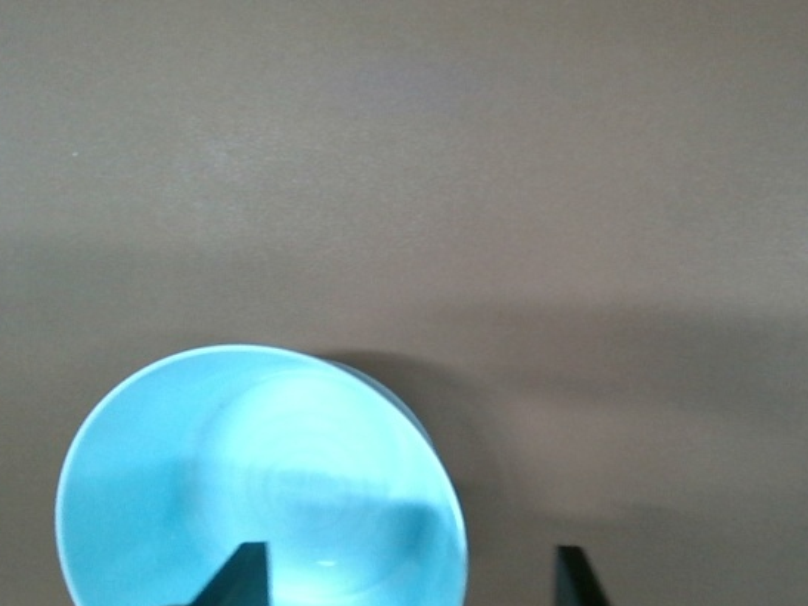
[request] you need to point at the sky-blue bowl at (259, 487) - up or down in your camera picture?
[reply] Up
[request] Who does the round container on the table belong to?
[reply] I can't tell from the photo who owns it.
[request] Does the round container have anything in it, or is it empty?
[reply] It looks empty.
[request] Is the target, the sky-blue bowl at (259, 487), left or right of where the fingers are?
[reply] Left
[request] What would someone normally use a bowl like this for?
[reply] Holding food or other items
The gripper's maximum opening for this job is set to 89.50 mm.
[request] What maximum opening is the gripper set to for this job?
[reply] 89.50 mm
